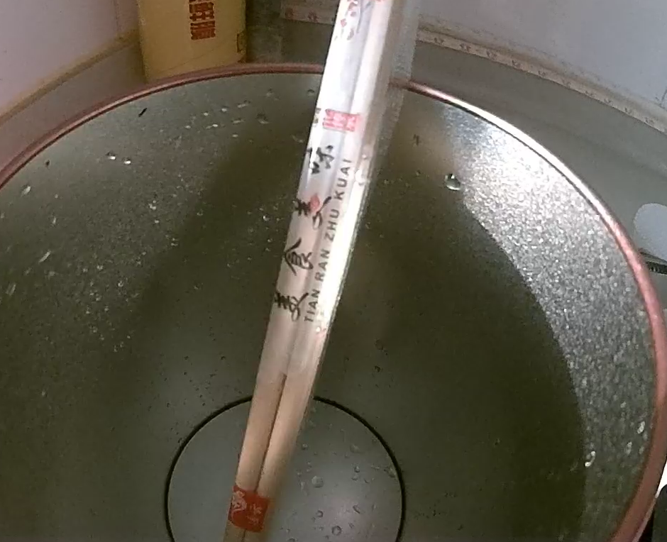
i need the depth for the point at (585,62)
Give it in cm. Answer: ~32.5 centimetres.
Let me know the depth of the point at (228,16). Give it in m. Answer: ~0.265 metres.
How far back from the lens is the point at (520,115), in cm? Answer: ~38.6 centimetres.
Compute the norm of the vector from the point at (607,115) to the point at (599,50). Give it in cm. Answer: ~6.6 centimetres.
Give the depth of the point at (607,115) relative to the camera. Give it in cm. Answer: ~34.8 centimetres.
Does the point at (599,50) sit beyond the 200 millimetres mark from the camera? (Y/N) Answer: Y.
